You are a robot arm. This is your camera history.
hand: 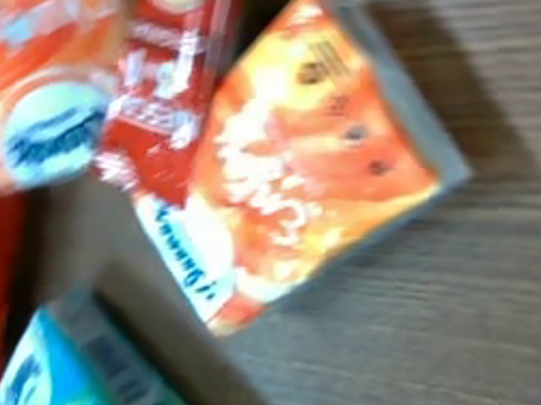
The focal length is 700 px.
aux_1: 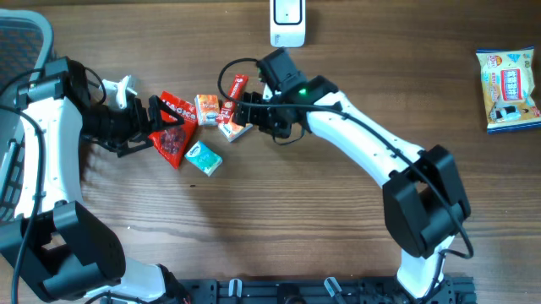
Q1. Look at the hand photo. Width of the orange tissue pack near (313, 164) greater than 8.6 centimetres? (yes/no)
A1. no

